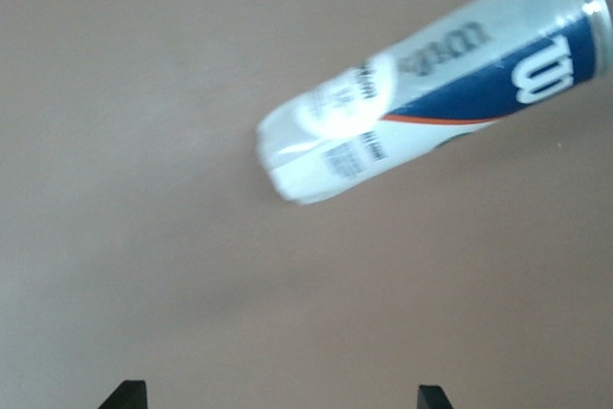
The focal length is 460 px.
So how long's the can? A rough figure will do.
My estimate is 9 in.

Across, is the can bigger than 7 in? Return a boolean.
false

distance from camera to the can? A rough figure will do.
Roughly 11 in from the viewpoint.

